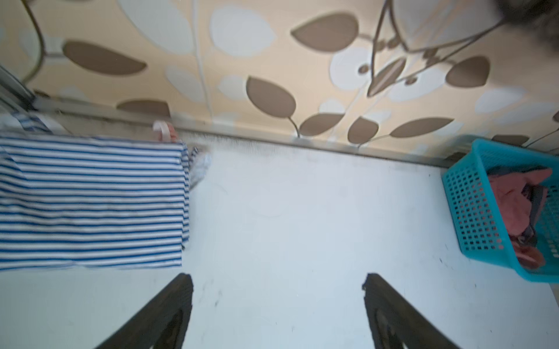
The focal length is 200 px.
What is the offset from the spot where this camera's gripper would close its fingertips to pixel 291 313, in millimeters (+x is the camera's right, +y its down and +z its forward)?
(21, 161, 225)

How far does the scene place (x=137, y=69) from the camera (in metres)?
0.301

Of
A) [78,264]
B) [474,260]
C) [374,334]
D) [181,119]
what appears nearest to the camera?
[374,334]

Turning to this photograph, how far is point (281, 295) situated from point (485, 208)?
16.93 inches

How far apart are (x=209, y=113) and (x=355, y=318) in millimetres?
446

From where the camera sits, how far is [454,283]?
412 millimetres

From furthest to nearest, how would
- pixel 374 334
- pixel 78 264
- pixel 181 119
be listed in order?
pixel 181 119
pixel 78 264
pixel 374 334

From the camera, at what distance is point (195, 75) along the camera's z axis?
30.7 centimetres

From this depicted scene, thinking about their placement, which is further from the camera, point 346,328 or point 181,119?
point 181,119

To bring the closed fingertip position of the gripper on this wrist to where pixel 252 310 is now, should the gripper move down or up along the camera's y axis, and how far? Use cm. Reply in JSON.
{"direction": "down", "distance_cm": 15.0}

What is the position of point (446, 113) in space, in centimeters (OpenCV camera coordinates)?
(33.2, -11.4, 38.5)

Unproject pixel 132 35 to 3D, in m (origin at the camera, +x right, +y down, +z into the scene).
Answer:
(-0.190, -0.170, 0.254)

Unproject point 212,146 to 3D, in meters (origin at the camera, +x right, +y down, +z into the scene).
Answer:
(-0.130, -0.051, 0.383)

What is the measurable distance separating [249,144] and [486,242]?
506mm

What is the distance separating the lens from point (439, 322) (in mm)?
376

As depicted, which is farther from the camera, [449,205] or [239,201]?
[449,205]

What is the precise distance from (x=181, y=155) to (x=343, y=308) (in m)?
0.363

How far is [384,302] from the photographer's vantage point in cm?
7.7

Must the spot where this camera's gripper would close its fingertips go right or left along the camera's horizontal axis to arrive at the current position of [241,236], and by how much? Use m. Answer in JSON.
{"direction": "left", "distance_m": 0.064}

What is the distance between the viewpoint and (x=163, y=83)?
0.322 meters

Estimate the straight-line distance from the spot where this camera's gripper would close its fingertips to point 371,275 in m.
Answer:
0.044

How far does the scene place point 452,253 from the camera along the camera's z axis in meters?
0.437

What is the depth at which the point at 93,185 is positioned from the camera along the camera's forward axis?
0.267 m

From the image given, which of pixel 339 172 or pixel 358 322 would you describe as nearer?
pixel 358 322

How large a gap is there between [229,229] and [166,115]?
0.818 feet

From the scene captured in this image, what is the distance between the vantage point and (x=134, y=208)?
0.899ft

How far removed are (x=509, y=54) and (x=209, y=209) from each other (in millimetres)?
502
